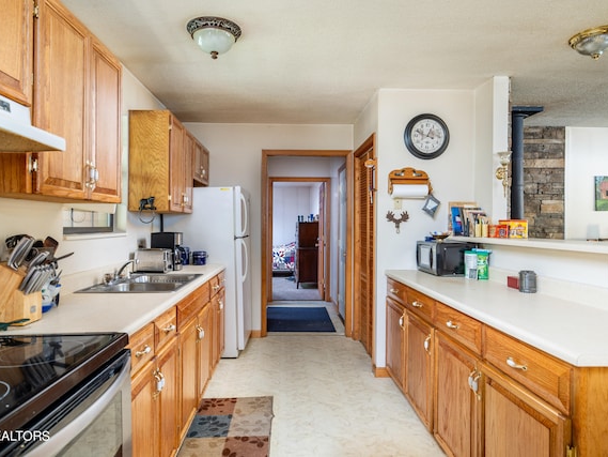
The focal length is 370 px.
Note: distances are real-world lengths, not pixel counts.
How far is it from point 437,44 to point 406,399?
7.87ft

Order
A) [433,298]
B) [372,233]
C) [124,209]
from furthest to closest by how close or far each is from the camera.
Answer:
[372,233] → [124,209] → [433,298]

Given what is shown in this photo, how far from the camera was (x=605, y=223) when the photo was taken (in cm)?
438

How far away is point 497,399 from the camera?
1.49m

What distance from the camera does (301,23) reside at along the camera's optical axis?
6.71ft

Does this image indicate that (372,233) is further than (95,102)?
Yes

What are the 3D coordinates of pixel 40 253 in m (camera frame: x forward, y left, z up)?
(1.47, 1.07, -0.10)

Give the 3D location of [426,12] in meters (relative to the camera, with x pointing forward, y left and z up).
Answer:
(1.94, -0.64, 1.13)

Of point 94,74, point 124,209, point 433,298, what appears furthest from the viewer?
point 124,209

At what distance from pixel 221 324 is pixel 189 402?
1.11 m

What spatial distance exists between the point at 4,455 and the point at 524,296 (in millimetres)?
2152

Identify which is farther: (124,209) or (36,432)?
(124,209)

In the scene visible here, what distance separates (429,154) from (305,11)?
165cm

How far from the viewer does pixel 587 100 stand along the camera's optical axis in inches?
134

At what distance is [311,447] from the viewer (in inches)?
83.5

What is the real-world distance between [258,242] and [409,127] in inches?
80.0

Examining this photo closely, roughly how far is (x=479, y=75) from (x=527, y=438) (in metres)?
2.46

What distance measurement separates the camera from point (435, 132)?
10.2 ft

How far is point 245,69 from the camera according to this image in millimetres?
2653

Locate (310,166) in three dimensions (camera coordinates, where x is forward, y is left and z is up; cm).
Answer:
(571, -10, 96)

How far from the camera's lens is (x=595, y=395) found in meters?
1.10

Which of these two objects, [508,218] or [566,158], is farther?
[566,158]

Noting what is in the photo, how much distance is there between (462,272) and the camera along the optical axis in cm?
271
